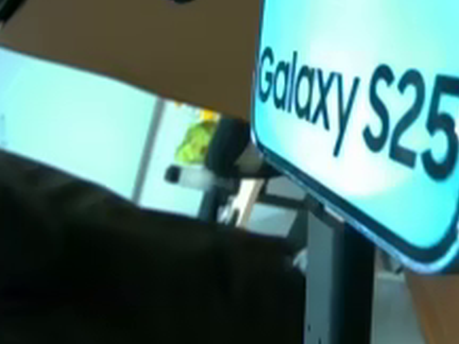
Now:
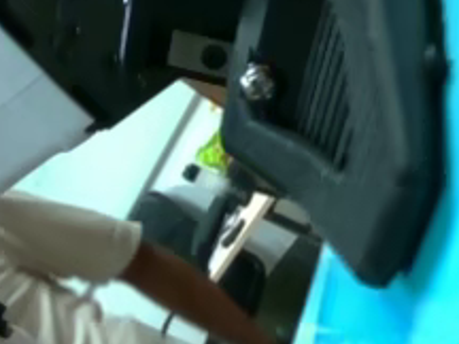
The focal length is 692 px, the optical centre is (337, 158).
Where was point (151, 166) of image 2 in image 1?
[134, 177]
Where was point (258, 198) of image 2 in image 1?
[246, 184]
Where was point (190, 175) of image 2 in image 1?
[172, 176]
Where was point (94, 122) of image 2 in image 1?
moved
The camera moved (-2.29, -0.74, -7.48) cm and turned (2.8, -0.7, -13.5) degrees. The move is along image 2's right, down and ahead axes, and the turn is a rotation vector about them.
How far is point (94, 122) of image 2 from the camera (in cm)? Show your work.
Match in image 1: it moved, so can't triangulate
Depth ≈ 23.8 cm
